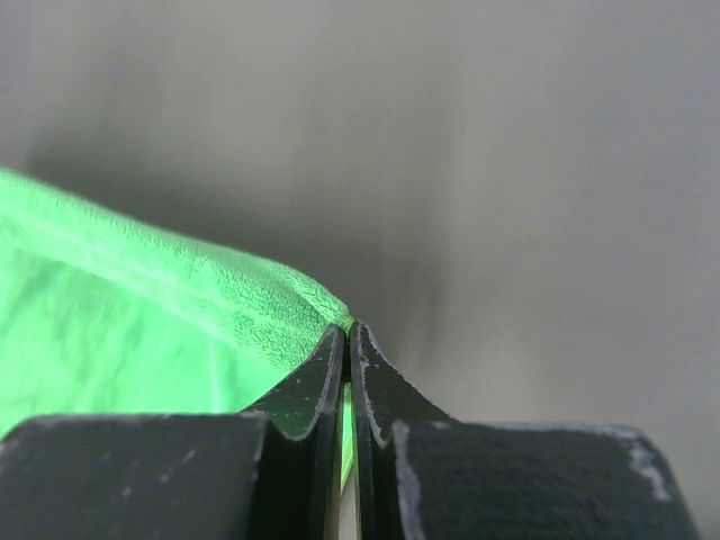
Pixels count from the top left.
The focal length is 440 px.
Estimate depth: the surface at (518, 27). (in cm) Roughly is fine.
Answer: 22 cm
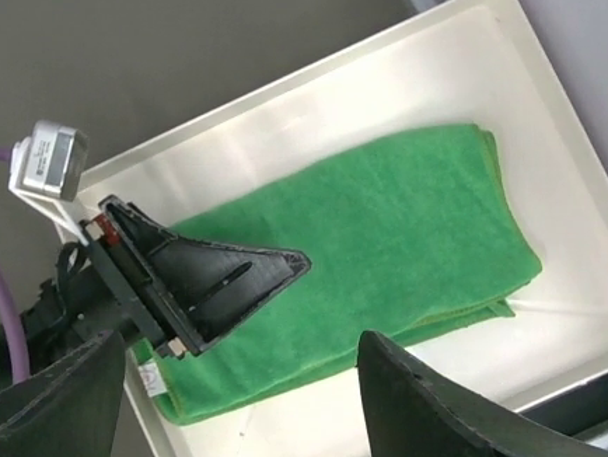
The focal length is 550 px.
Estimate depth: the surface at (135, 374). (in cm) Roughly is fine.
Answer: 41 cm
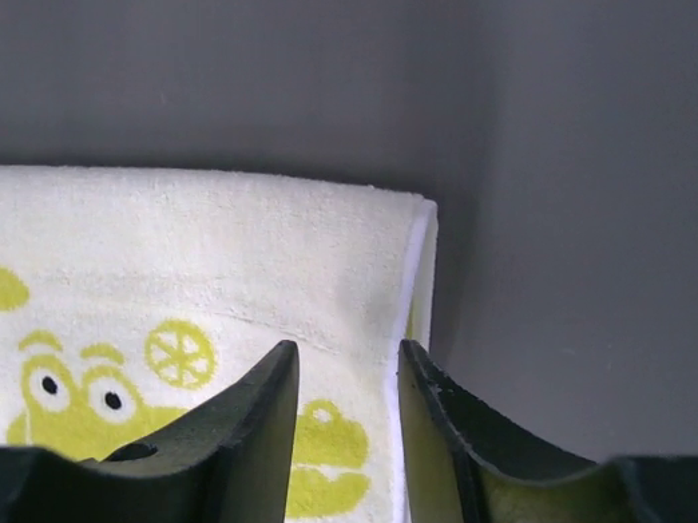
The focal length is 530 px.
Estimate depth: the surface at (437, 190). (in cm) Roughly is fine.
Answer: 18 cm
